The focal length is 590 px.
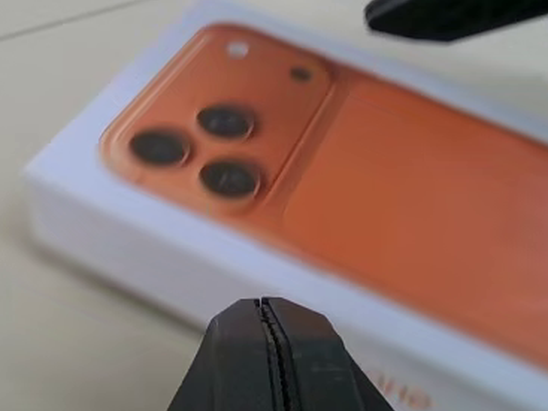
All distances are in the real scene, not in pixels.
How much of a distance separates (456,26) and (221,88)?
9.4 cm

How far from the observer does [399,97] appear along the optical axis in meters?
0.198

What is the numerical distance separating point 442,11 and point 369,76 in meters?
0.038

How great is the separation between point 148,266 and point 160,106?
0.049 metres

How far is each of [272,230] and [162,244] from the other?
2.6 centimetres

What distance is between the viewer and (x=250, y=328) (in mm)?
79

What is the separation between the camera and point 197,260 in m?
0.131

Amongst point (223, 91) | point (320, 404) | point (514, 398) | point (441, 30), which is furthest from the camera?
point (441, 30)

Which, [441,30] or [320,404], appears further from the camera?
[441,30]

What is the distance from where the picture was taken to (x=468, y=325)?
0.132 metres

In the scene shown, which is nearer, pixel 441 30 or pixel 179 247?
pixel 179 247

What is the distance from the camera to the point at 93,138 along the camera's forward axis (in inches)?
5.82

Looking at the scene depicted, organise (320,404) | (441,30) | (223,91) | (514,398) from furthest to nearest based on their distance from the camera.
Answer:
(441,30)
(223,91)
(514,398)
(320,404)

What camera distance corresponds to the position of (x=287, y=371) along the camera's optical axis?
0.069m

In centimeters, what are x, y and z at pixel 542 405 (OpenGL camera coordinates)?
(5.5, -4.1, -12.4)

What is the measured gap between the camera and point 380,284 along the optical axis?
0.440ft

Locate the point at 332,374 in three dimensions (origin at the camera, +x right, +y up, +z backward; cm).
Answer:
(0.7, -2.0, -7.0)

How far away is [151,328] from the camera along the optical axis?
13.9cm

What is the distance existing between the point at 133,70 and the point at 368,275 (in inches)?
3.64

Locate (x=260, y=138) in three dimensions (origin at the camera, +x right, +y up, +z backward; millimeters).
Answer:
(-4, 18, -164)

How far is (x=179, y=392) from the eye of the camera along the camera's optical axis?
0.070m

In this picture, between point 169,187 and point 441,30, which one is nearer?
point 169,187

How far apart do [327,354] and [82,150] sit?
95mm
